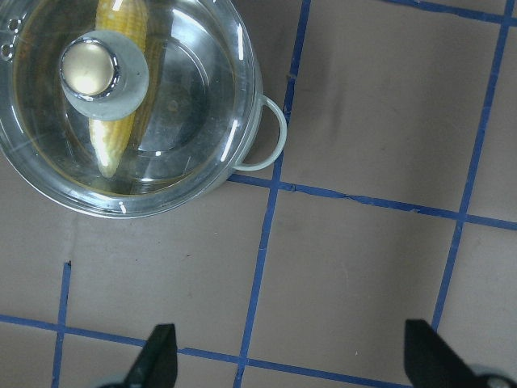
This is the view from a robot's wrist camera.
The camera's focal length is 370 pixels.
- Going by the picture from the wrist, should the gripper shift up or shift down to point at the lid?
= up
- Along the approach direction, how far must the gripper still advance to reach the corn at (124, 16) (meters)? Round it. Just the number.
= 0.22
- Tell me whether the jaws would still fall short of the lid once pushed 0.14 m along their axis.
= Yes.
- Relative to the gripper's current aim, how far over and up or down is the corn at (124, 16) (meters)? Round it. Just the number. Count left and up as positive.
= (0.14, 0.21)
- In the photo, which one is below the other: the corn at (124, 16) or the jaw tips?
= The jaw tips.
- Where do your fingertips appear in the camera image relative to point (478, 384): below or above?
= Above.
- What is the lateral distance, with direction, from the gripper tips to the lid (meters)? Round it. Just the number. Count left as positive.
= 0.16
